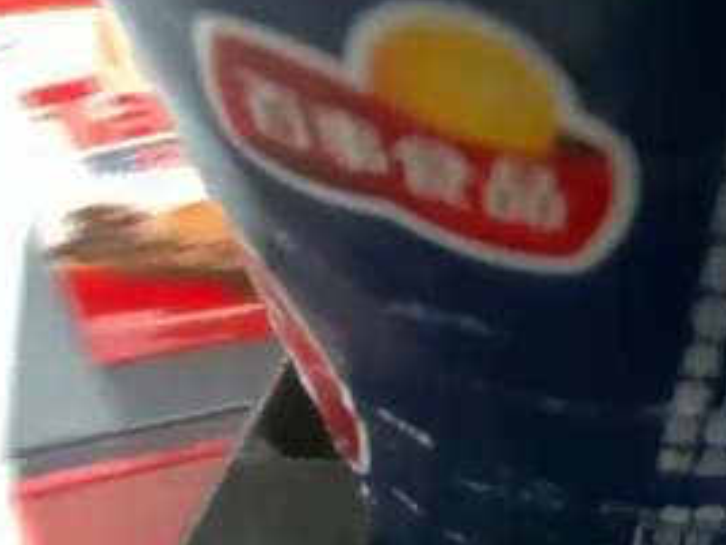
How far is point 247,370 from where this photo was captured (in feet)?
1.001

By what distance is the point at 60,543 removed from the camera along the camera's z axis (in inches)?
11.46

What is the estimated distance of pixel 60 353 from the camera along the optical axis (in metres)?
0.314

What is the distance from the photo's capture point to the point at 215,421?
0.294 m

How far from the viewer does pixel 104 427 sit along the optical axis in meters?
0.293
